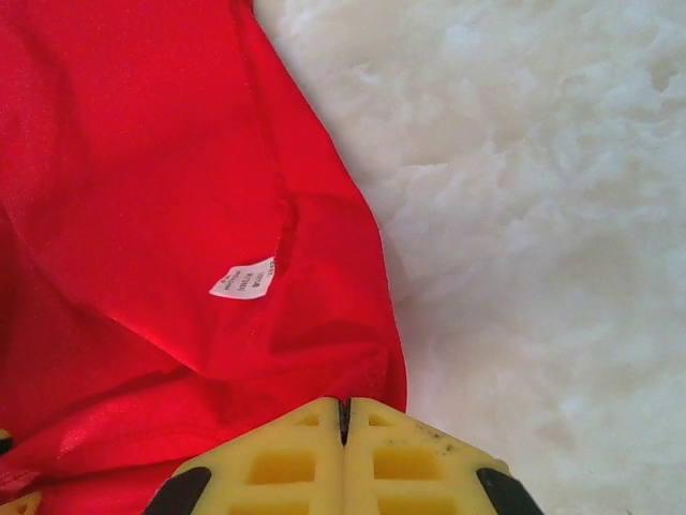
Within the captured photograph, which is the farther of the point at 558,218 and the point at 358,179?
the point at 358,179

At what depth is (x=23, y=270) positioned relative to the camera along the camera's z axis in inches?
10.25

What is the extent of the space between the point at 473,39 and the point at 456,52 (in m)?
0.010

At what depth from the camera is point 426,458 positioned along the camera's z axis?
69 mm

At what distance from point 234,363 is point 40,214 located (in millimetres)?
169

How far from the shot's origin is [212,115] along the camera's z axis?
24.6cm

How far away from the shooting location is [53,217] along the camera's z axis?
261 millimetres

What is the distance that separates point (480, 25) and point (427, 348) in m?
0.162

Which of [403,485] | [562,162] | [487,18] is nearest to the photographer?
[403,485]

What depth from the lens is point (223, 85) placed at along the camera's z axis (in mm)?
247

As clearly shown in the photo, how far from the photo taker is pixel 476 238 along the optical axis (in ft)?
0.624

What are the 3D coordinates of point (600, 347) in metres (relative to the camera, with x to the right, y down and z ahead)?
(0.103, 0.034, 0.167)

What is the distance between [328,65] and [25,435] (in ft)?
0.868

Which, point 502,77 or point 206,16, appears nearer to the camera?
point 502,77

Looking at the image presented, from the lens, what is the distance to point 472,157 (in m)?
0.198

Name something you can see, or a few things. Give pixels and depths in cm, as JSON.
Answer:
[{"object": "small white printed tag", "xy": [243, 278], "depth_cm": 21.8}]

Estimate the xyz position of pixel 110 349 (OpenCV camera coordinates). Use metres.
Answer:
(-0.129, 0.048, 0.232)

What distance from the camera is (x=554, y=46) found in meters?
0.197
